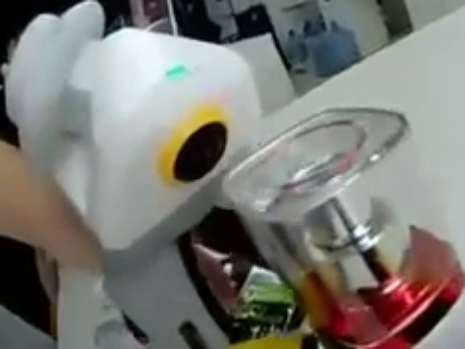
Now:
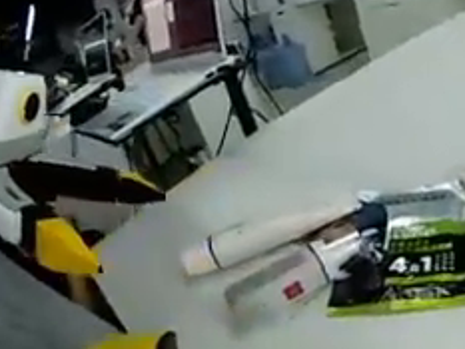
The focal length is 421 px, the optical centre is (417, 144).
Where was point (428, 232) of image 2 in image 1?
[277, 297]
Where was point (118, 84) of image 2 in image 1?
hidden
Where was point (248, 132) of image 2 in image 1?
hidden
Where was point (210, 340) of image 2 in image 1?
out of view
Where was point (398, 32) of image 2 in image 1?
[443, 17]
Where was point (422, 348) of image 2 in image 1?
out of view
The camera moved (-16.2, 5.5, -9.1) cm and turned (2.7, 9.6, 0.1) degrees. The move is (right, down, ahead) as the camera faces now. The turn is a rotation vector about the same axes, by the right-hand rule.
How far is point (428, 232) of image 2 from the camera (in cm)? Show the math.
In image 1: (277, 297)
Lens distortion: too large to triangulate
Depth by eye ~ 35.6 cm
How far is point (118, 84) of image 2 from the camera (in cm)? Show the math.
In image 1: hidden, so can't triangulate
Depth by eye ~ 126.3 cm
